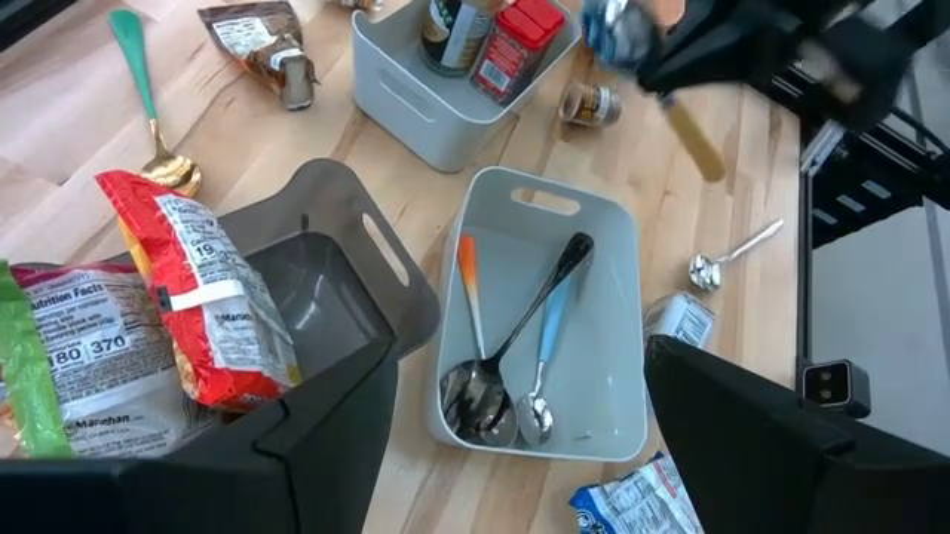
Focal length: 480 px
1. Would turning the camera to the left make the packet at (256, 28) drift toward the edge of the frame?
no
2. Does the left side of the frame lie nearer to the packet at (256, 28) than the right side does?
yes
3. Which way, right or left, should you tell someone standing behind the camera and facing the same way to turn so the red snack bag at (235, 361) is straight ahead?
left
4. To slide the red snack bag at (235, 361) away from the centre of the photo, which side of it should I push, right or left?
right
